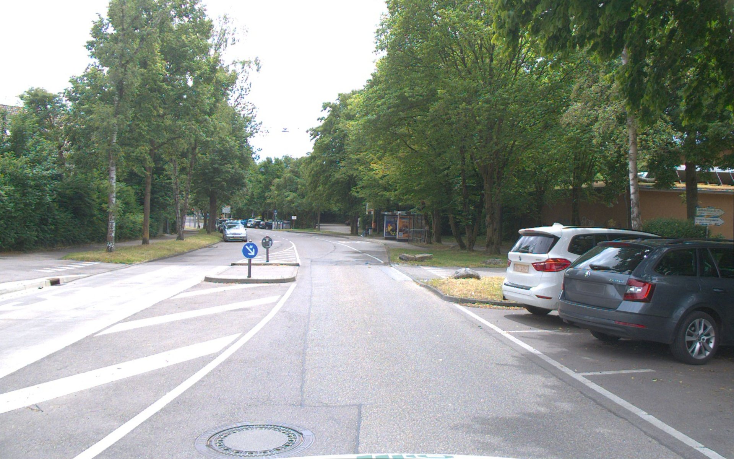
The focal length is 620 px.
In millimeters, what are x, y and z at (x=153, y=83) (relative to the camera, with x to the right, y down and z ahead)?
(-9082, -5603, 25512)

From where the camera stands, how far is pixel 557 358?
7.51 m

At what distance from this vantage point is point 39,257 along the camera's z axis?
2209 cm

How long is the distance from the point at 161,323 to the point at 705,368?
7.39 metres

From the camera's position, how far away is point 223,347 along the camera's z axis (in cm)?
765

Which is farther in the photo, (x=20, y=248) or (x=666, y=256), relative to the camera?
(x=20, y=248)

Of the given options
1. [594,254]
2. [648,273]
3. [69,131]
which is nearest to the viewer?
[648,273]

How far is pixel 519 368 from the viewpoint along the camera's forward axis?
6.91m

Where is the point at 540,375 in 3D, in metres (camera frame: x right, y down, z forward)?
(1.78, 1.51, 6.54)

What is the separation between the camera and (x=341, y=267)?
21658mm

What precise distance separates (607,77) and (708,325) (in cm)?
1098

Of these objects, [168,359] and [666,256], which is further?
[666,256]

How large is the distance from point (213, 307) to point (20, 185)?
14.5 meters

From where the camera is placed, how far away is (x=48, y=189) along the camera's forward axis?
25.4 m

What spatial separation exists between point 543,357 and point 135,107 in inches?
904

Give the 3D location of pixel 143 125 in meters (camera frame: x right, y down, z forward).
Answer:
(-9.43, -3.95, 25.42)

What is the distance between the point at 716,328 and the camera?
7.55 metres

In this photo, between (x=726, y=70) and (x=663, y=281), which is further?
(x=726, y=70)

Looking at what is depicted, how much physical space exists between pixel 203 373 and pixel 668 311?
5372mm

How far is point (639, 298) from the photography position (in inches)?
279

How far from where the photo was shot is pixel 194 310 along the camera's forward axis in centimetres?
1082

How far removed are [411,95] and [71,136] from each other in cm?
1480

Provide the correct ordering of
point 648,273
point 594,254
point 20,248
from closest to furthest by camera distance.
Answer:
point 648,273, point 594,254, point 20,248
